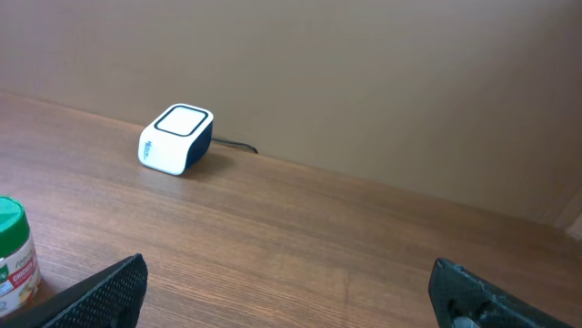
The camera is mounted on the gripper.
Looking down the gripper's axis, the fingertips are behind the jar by 111 mm.
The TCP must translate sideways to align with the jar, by 222 mm to the left.
